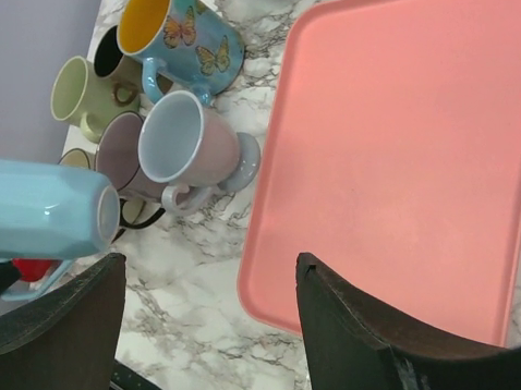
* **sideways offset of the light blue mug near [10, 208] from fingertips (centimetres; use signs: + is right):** -15
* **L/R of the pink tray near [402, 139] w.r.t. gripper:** right
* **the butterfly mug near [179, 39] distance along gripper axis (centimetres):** 31
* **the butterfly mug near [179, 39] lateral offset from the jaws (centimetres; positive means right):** -4
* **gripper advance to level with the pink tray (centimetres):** 18
